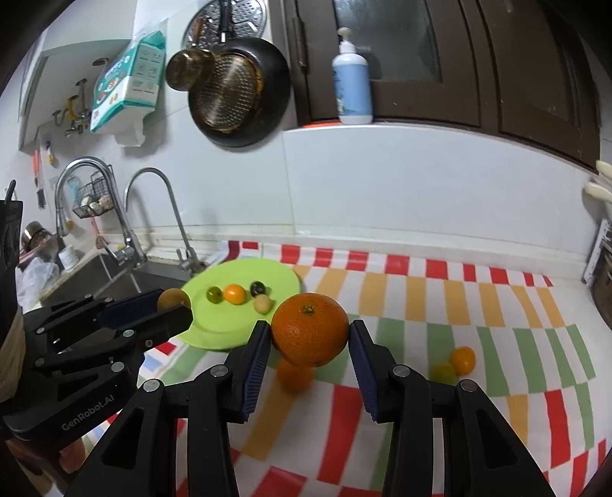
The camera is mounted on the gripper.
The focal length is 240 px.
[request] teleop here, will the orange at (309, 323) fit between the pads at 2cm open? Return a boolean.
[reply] False
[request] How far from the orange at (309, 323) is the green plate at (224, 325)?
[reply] 25.4cm.
